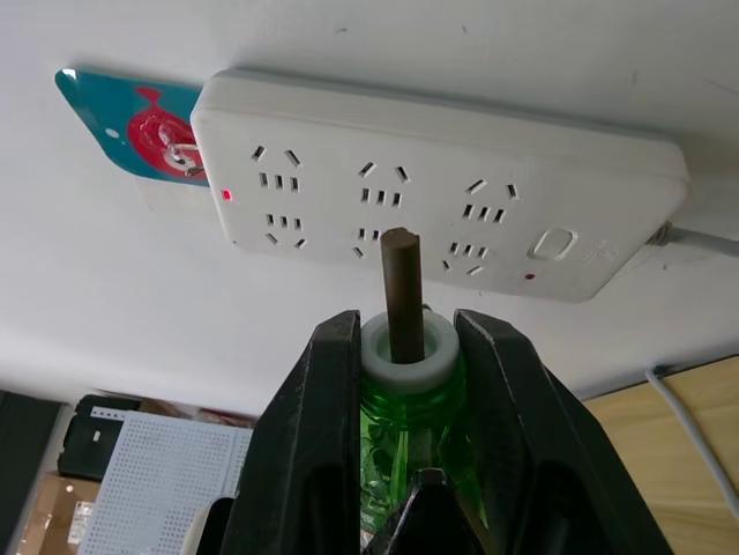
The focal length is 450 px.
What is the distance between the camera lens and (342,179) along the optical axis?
17.3 centimetres

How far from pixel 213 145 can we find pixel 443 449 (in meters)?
0.13

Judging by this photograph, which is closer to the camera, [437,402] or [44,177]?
[437,402]

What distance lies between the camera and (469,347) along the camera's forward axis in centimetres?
8.9

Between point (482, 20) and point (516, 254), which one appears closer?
point (482, 20)

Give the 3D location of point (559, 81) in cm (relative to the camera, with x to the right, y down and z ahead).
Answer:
(6.5, -6.7, 15.5)

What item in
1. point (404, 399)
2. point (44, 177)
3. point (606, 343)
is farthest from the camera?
point (606, 343)

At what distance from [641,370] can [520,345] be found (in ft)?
1.44

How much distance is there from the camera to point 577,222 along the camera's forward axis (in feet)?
0.58

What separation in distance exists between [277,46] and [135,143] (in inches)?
3.78

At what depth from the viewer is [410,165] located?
0.16 metres

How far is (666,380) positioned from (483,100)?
1.189 ft

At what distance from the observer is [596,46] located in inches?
5.63

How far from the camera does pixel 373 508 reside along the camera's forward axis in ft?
0.29

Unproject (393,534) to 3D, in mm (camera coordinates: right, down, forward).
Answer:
(3, 42, 72)

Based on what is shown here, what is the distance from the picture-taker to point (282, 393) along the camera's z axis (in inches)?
2.82

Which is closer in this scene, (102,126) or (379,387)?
(379,387)

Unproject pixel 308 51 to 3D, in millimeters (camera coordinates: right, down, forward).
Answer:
(-23, -79, 158)

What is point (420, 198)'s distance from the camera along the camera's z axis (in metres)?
0.18

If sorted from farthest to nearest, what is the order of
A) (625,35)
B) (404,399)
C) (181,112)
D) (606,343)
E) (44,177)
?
(606,343)
(44,177)
(181,112)
(625,35)
(404,399)

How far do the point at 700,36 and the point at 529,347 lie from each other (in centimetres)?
12.8

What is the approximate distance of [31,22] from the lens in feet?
0.54
